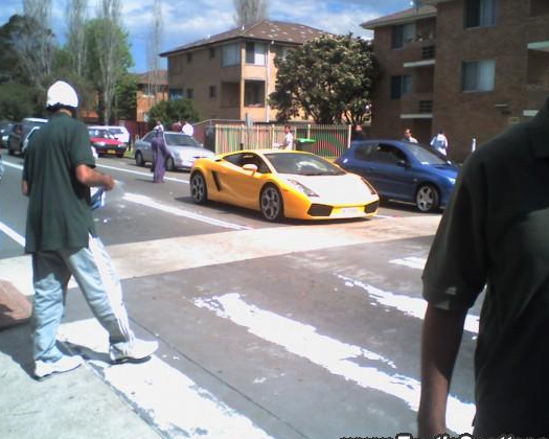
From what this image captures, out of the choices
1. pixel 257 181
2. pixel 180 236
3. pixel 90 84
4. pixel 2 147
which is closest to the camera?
pixel 180 236

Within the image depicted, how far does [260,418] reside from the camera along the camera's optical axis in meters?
3.63

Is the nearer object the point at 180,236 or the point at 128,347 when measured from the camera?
the point at 128,347

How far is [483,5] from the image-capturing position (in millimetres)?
28802

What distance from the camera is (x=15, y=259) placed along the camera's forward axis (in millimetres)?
7936

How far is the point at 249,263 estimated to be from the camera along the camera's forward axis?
7681 millimetres

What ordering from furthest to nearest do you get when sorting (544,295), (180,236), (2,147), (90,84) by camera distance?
1. (90,84)
2. (2,147)
3. (180,236)
4. (544,295)

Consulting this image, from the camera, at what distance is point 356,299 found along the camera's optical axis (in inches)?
243

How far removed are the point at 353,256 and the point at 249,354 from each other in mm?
3691

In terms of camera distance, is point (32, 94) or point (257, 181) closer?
point (257, 181)

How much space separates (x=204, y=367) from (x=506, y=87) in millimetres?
26675

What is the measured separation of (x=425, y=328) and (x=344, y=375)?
264 cm

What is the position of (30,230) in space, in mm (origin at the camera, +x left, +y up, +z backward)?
(1614, -73, -4046)

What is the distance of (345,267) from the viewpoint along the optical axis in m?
7.50

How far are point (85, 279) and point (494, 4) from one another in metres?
28.8

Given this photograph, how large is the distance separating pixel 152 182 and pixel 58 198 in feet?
46.8

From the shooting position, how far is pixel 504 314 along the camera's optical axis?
1.59 meters

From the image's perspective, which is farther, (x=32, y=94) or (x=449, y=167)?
(x=32, y=94)

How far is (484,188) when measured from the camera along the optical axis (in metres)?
1.60

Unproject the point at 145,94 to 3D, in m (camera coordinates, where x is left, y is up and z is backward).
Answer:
(15.57, 15.13, -73.87)

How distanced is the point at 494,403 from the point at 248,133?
27593mm

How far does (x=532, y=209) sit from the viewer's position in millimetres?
1506

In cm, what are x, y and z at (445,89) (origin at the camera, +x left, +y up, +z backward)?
(-853, 648, -3036)
